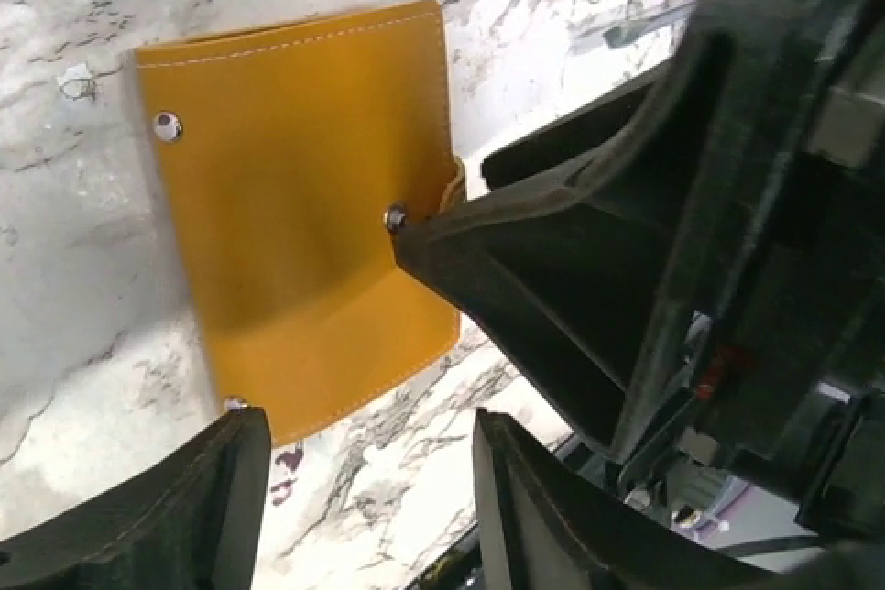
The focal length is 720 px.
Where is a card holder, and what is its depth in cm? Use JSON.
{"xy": [299, 134], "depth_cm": 16.9}
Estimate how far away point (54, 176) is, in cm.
15.2
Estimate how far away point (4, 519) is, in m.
0.169
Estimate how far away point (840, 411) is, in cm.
37.0
